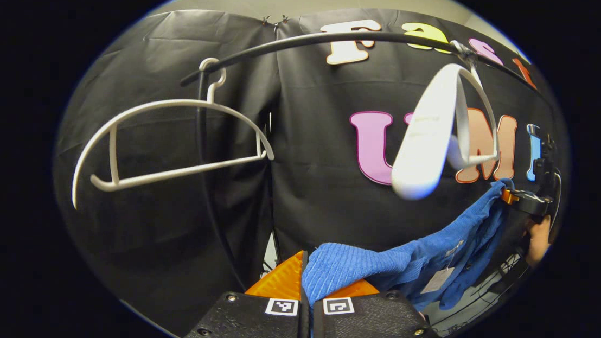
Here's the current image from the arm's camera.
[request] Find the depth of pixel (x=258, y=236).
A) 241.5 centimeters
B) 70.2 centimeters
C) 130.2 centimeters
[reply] B
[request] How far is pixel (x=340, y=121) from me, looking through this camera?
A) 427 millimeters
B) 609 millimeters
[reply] B
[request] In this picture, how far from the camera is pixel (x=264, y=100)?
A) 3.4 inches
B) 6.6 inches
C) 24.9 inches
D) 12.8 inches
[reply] C
